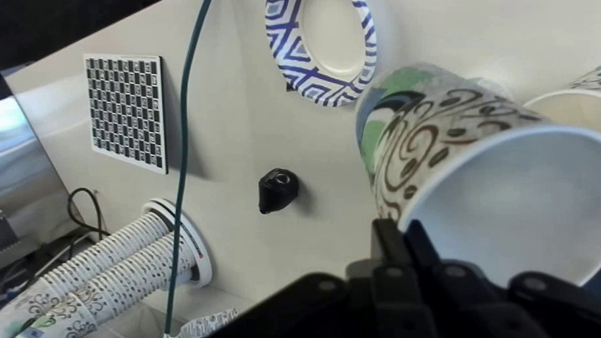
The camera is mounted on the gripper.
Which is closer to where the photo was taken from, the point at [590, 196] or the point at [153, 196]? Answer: the point at [590, 196]
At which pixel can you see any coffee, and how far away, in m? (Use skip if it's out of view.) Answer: [429, 141], 0.168 metres
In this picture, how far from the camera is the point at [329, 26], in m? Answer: 0.548 metres
